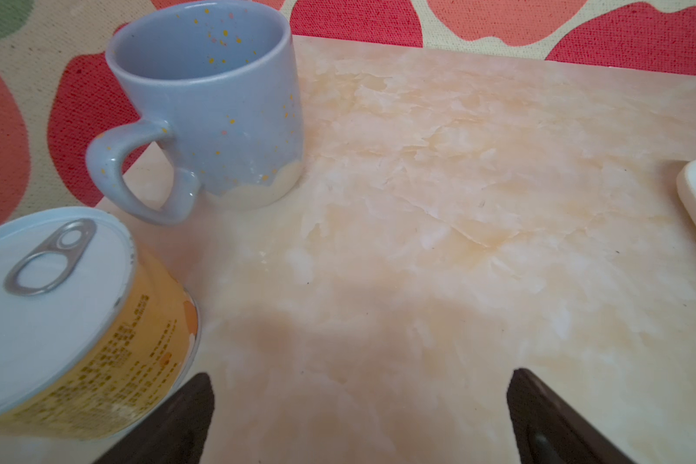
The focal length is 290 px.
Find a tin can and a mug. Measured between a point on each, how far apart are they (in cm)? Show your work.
Tin can: pixel (73, 319), depth ≈ 10.0 cm
Mug: pixel (201, 62), depth ≈ 19.2 cm
Difference in the image plane ≈ 12.9 cm
Depth difference = 19.2 - 10.0 = 9.2 cm
Straight-line distance = √(difference in the image plane² + depth difference²) = √(12.9² + 9.2²) = 15.8 cm
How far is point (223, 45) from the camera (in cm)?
19.0
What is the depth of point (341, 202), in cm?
21.0
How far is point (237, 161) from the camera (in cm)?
16.1
